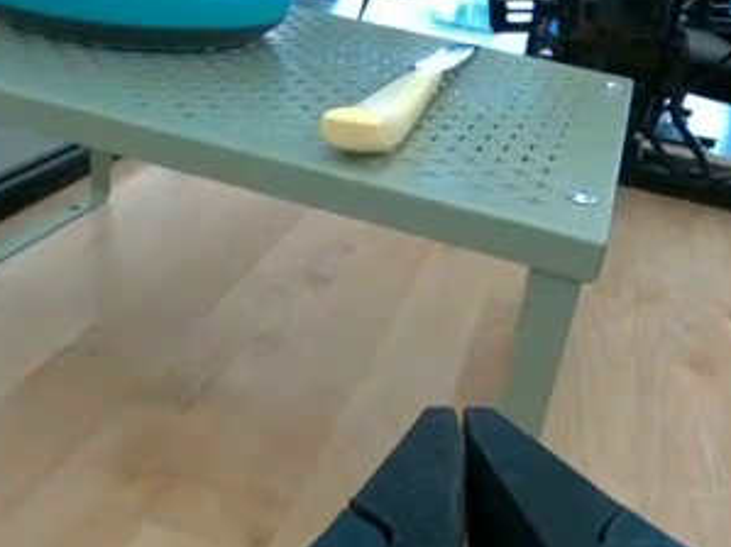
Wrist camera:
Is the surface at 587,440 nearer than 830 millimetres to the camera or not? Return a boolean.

true

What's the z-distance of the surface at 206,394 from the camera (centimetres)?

approx. 37.8 centimetres

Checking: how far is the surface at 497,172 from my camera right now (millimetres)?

approx. 247 millimetres

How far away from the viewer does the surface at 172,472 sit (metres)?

approx. 0.328 metres

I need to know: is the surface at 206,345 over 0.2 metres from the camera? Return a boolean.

true

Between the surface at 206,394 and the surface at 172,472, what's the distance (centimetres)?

approx. 5.6 centimetres

